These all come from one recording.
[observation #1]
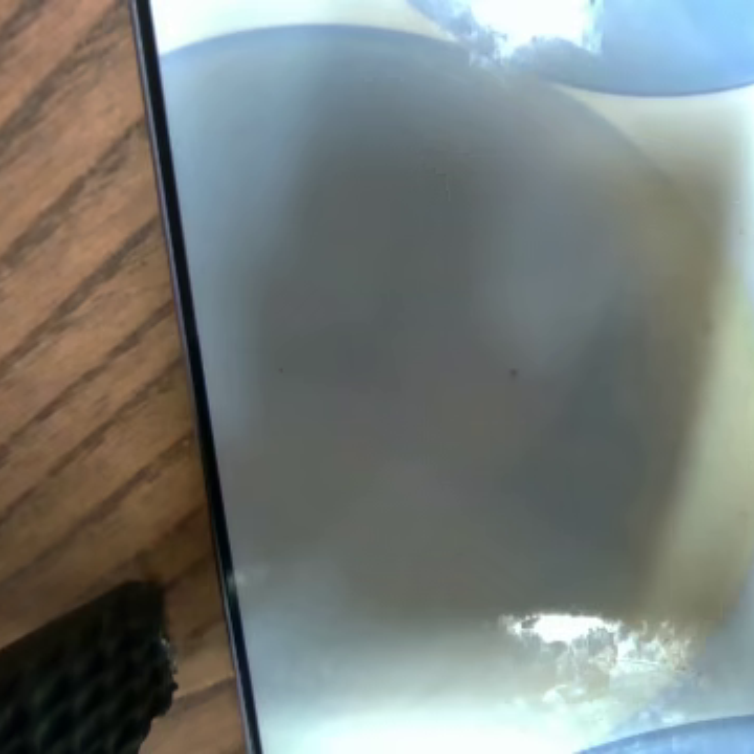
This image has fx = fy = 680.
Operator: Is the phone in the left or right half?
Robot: Right
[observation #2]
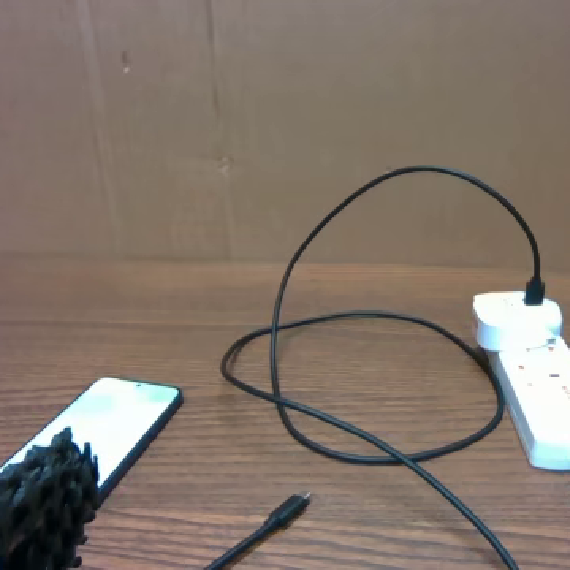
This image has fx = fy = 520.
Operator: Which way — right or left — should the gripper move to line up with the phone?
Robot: Left
